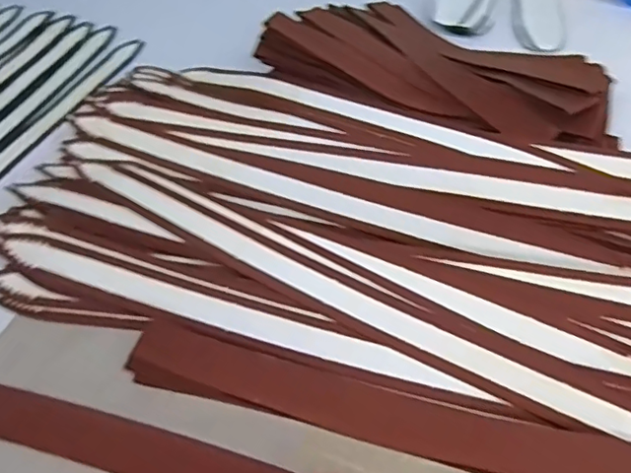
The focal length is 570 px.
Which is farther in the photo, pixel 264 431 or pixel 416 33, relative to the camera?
pixel 416 33

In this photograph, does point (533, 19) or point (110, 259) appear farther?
point (533, 19)

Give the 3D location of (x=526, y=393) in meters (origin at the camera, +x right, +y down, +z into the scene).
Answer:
(0.149, 0.108, 0.422)

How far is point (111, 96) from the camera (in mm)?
615

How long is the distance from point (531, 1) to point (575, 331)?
535 millimetres

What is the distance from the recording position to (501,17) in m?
0.755

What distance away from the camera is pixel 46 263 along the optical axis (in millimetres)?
487

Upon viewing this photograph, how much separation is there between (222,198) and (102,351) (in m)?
0.172

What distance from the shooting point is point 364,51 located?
65.2cm

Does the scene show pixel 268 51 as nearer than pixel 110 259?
No

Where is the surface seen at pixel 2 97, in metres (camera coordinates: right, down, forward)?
(-0.376, -0.169, 0.671)

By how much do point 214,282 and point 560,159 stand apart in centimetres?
31.9

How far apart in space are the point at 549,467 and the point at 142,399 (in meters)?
0.291

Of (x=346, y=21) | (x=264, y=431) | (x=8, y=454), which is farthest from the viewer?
(x=346, y=21)

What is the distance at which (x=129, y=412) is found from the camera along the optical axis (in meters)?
0.449

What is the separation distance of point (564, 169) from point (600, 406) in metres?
0.198

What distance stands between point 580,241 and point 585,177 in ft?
0.180

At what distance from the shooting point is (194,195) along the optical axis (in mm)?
541

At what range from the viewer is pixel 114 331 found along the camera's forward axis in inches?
18.42

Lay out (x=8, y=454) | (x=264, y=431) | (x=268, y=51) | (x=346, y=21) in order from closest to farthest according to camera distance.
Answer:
(x=8, y=454) < (x=264, y=431) < (x=268, y=51) < (x=346, y=21)

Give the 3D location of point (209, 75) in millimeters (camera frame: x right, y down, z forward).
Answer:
(-123, -189, 649)

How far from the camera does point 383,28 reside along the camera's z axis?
712 mm

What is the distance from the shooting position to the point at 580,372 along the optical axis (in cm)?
42.1
